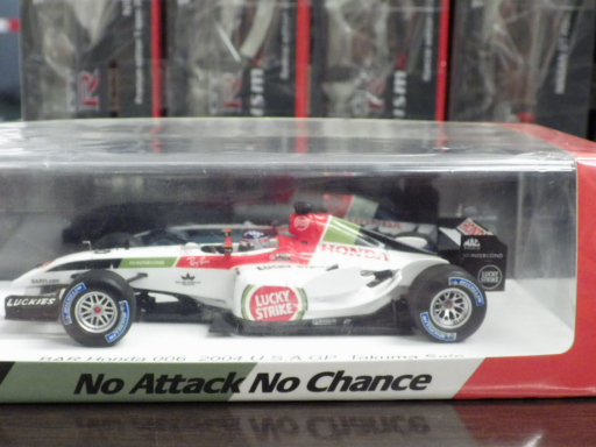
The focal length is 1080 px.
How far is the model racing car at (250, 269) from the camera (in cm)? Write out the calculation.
Edge pixels: (5, 299), (484, 290)
Actual size ≈ 10.4 cm
Apparent size = √((484 − 5)² + (299 − 290)²) = 479 px
Distance = focal length × actual size ÷ apparent size = 1080 × 10.4 ÷ 479 = 23.4 cm
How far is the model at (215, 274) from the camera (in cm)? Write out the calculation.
Edge pixels: (6, 299), (485, 290)
Actual size ≈ 10.4 cm
Apparent size = √((485 − 6)² + (299 − 290)²) = 479 px
Distance = focal length × actual size ÷ apparent size = 1080 × 10.4 ÷ 479 = 23.4 cm
